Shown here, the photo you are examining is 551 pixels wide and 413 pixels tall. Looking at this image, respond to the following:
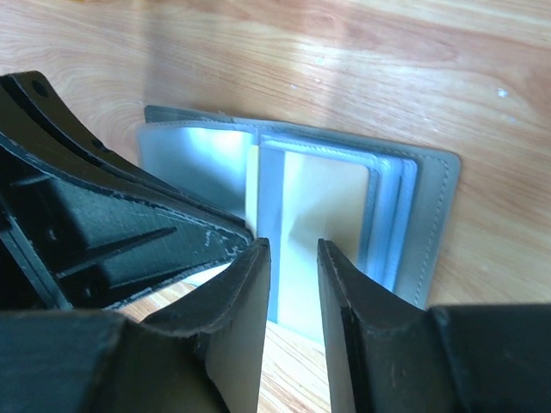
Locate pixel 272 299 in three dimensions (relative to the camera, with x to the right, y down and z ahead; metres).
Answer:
(-0.001, 0.046, 0.182)

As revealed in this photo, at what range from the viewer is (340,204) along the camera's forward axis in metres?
0.147

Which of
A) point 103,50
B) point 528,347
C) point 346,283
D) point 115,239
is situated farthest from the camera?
point 103,50

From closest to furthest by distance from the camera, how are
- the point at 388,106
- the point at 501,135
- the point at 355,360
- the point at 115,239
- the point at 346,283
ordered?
the point at 355,360 < the point at 346,283 < the point at 501,135 < the point at 388,106 < the point at 115,239

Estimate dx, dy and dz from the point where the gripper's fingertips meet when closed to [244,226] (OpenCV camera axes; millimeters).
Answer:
(-17, -8, 23)

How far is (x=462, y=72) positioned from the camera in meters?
0.118

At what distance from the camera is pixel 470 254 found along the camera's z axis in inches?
5.20

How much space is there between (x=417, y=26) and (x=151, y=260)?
141 mm

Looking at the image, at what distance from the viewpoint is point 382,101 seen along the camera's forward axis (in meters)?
0.137

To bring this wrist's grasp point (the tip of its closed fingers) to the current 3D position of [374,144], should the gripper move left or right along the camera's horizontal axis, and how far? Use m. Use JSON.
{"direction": "right", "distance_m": 0.036}

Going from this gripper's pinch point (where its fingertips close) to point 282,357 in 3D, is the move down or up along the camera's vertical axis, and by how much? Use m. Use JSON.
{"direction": "down", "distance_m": 0.070}

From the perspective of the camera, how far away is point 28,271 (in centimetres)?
14.9

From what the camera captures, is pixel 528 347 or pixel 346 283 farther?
pixel 346 283

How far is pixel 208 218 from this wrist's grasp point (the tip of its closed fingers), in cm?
3.6

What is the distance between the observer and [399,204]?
5.44 inches

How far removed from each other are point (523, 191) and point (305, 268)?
0.091 metres

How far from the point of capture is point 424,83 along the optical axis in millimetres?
126

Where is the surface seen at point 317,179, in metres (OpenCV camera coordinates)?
(0.017, -0.011, 0.149)

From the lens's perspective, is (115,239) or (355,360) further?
(115,239)

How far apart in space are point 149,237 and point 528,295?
14.7 cm

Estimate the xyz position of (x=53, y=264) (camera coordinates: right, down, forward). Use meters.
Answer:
(-0.088, 0.023, 0.152)

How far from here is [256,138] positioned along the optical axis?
0.537 feet

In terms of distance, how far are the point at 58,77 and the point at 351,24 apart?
23.8 cm

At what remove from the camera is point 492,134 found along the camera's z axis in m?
0.118

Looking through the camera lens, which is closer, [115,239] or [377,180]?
[377,180]

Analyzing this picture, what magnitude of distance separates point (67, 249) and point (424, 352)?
159 millimetres

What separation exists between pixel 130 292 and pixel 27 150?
0.071 meters
